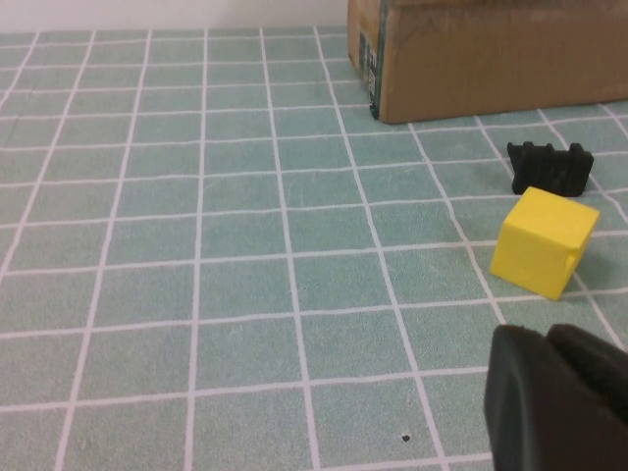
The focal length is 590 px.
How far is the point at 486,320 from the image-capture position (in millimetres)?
298

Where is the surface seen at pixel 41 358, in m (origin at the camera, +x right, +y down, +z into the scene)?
(-0.124, 0.051, 0.278)

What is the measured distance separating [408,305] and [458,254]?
50 mm

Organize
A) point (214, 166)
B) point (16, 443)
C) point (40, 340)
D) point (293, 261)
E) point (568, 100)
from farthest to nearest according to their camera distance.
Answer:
point (568, 100) > point (214, 166) > point (293, 261) > point (40, 340) > point (16, 443)

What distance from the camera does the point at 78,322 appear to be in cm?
29.5

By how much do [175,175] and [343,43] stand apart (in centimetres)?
23.5

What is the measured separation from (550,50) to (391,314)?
23.8 centimetres

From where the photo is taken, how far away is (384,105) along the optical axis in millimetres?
423

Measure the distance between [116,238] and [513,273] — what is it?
0.219 meters

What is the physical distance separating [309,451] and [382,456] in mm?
30

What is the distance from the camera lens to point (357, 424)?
0.254 metres

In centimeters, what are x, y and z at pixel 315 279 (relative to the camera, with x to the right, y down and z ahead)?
(0.3, 1.6, 31.8)

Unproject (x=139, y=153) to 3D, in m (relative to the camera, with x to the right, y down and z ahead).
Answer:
(-0.116, -0.065, 0.406)

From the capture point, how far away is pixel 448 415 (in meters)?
0.259

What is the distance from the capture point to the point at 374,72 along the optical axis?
42.4cm

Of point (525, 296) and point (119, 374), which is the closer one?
point (119, 374)

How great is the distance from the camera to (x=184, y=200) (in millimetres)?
369

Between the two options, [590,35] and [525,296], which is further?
[590,35]

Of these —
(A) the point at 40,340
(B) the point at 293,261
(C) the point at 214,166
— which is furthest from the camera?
(C) the point at 214,166

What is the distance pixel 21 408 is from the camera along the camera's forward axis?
0.848 feet

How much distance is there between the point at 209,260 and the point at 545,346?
0.831 feet

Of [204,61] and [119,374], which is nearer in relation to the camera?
[119,374]

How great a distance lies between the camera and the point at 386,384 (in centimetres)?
27.0
